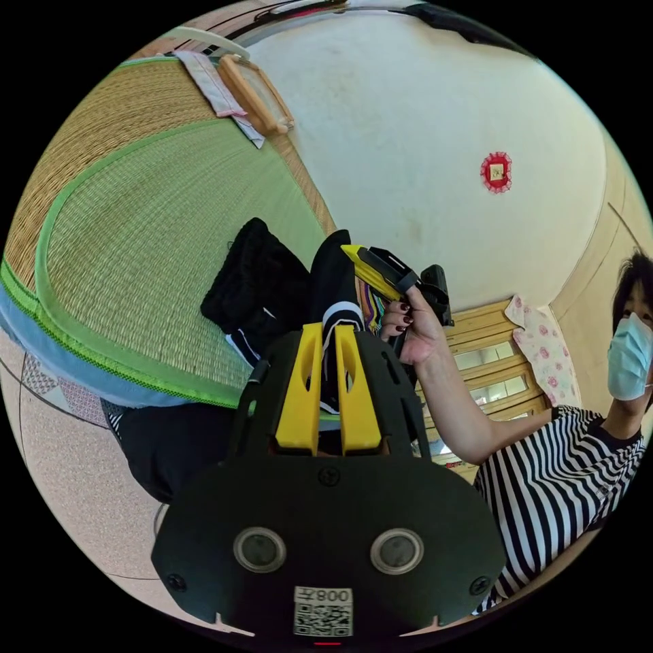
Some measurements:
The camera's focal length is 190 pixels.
Seen from the camera, pixel (x=303, y=241) lies at a depth of 0.623 m.
Seen from the camera, pixel (x=350, y=505) lies at a depth of 0.040 m.
Seen from the camera, pixel (x=482, y=302) lies at a depth of 2.070 m.
